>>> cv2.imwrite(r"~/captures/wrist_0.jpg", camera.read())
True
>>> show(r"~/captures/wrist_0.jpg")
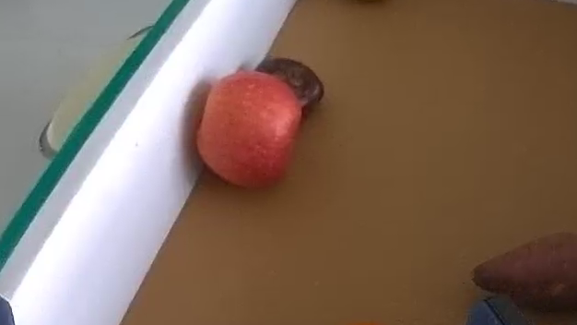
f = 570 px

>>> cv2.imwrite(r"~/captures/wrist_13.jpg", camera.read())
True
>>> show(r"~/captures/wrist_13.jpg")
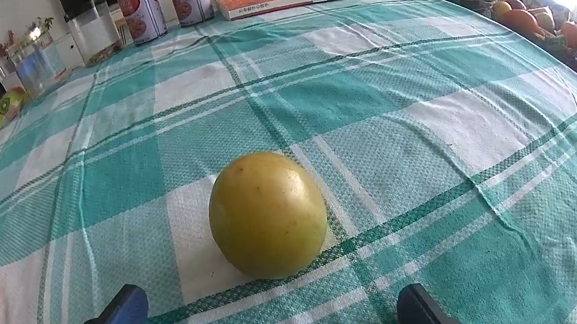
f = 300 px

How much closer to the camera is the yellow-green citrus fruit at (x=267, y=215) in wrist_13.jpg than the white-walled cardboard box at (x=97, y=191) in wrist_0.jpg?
15.7 centimetres

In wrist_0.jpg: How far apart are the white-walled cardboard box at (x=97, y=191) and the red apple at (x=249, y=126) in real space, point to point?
9.4 centimetres

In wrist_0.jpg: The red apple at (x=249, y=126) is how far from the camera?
31.1 centimetres

